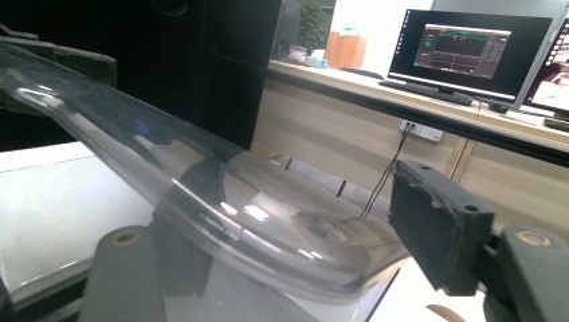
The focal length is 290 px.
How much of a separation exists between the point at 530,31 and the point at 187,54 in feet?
5.107

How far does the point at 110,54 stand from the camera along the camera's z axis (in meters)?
1.232

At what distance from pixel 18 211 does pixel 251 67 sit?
42.58 inches

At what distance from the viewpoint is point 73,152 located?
43.3cm

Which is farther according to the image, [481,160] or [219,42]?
[219,42]

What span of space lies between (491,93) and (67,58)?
64.13 inches

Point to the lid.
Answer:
(222, 195)

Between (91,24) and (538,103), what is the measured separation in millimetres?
1893

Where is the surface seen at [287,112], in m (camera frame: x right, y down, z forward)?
(0.025, -0.279, 1.653)

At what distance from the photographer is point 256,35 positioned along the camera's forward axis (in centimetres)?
125.0

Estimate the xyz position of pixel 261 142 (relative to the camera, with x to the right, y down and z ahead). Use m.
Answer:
(-0.140, -0.116, 1.832)

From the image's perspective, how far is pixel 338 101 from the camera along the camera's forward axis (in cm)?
144.9

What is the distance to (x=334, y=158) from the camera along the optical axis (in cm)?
153.4

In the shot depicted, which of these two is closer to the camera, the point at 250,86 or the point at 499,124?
the point at 499,124

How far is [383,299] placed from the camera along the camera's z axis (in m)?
0.274

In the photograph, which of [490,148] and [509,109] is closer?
[490,148]

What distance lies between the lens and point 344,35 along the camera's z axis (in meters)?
3.754

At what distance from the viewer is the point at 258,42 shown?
1255mm
